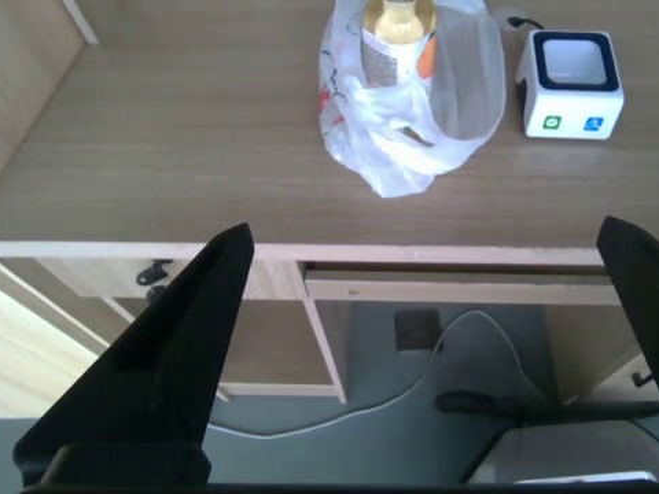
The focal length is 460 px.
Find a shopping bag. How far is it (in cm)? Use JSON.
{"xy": [409, 89], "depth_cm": 37.5}
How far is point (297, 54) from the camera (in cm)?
60.9
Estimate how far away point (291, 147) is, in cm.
51.1
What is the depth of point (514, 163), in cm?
50.0
